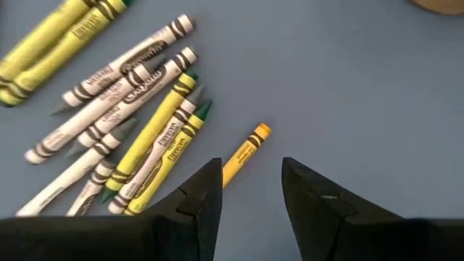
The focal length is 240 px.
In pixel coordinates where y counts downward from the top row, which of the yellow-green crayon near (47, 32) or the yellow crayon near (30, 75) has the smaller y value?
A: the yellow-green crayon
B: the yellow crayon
A
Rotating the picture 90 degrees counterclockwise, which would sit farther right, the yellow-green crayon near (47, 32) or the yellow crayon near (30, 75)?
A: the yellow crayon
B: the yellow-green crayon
A
